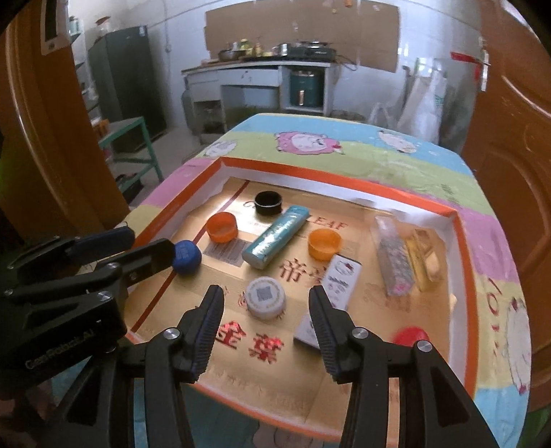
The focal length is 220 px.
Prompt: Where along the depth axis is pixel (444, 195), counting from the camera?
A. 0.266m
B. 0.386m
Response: A

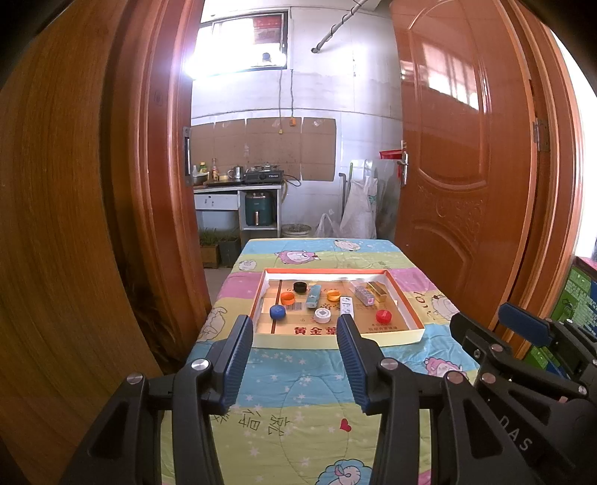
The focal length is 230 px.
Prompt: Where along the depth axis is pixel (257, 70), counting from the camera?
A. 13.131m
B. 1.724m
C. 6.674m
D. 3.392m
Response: B

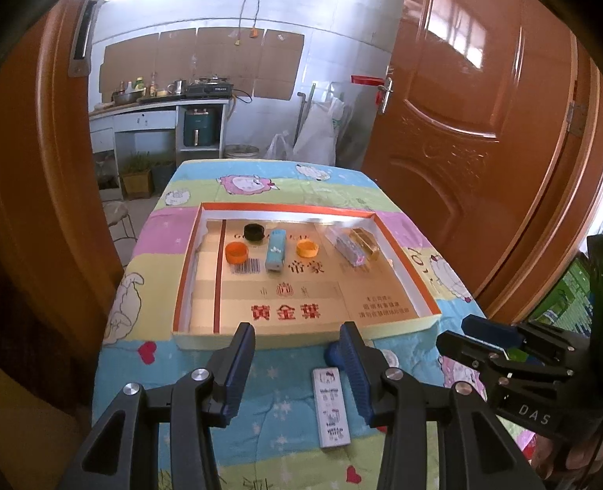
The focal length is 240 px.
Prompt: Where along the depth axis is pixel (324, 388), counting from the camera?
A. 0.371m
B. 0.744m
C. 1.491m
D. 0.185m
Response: D

